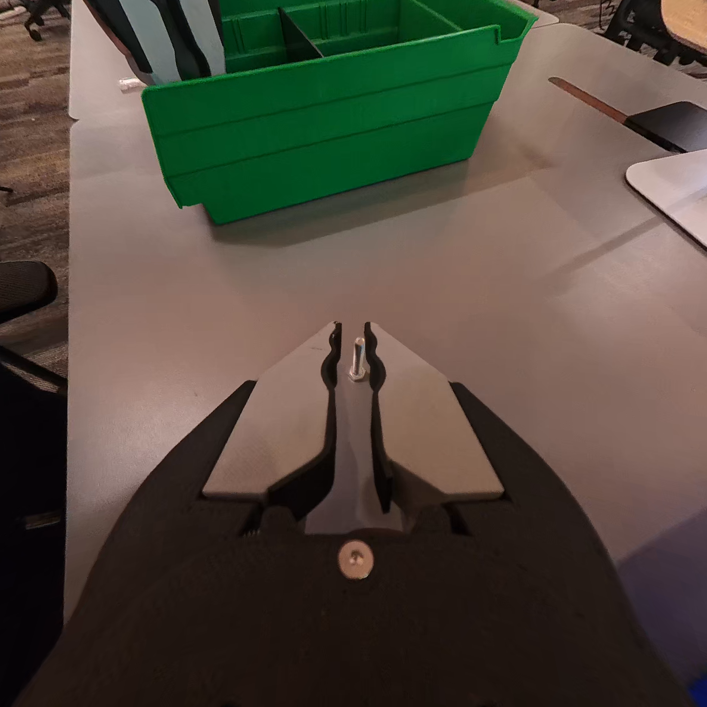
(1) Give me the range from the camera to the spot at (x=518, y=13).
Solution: about 9.0 in
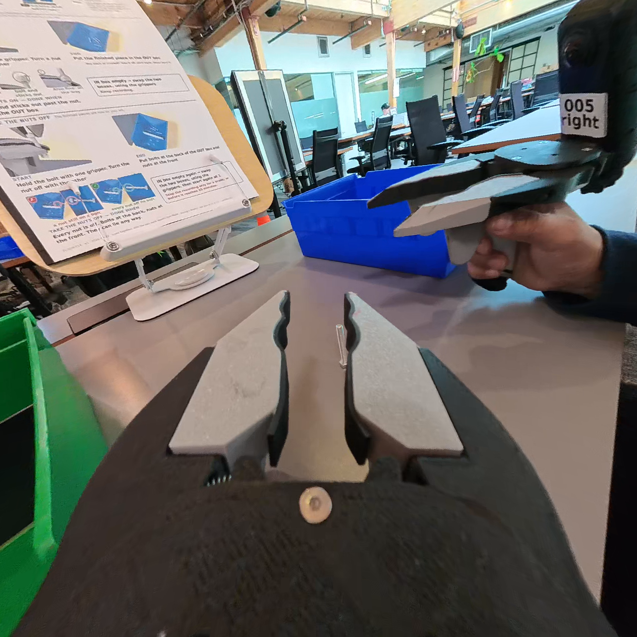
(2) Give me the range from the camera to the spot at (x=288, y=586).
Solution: about 1.6 in
